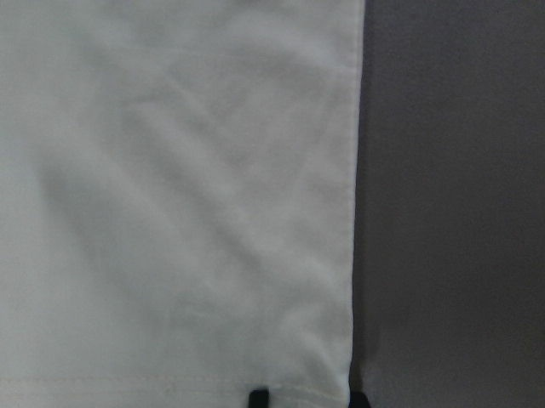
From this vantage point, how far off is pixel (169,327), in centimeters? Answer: 14.2 centimeters.
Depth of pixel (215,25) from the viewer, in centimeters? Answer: 12.6 centimeters or so.
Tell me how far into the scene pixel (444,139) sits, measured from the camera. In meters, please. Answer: The depth is 0.134 meters.
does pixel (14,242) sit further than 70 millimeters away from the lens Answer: yep
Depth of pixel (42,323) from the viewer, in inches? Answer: Around 5.5 inches.
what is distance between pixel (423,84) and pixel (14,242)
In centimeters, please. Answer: Around 15.0 centimeters.
